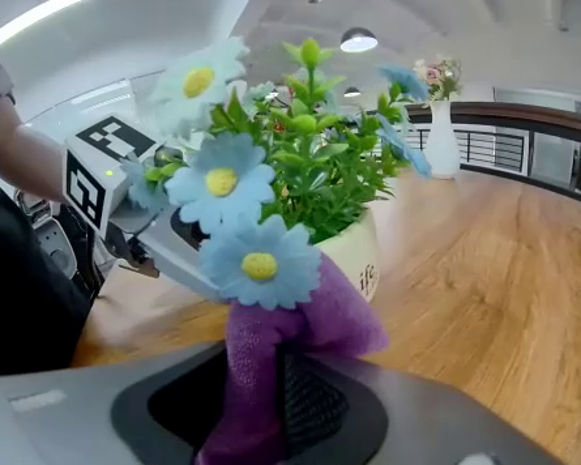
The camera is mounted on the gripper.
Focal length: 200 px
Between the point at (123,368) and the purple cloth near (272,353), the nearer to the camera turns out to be the point at (123,368).
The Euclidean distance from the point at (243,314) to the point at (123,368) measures 0.060 meters.
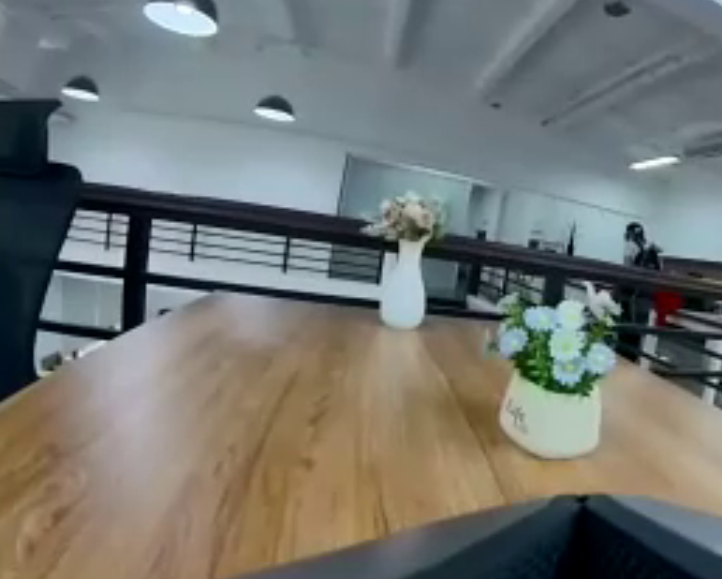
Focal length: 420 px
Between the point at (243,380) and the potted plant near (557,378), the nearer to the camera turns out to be the potted plant near (557,378).
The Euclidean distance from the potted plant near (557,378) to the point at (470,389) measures 0.238 meters.
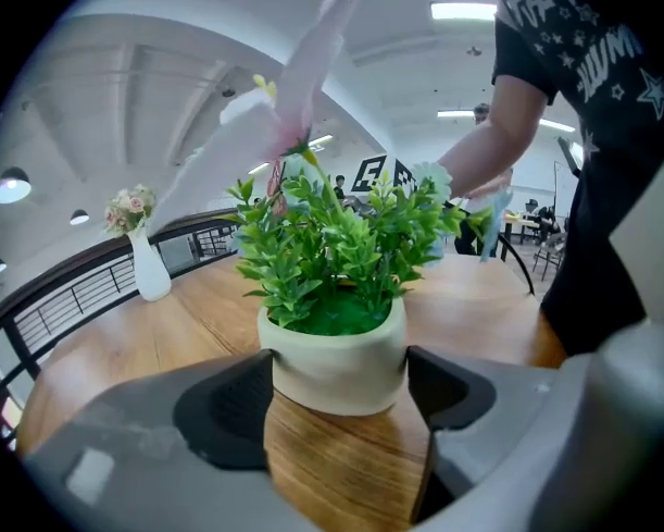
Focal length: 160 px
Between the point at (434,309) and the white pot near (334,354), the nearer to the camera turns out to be the white pot near (334,354).
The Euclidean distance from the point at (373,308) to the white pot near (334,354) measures 0.034 meters.
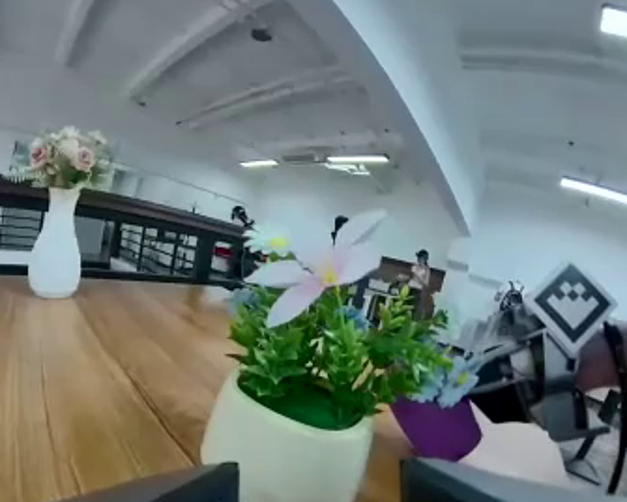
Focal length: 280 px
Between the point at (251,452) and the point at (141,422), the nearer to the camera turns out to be the point at (251,452).
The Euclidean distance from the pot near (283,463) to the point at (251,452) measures 0.021 meters.
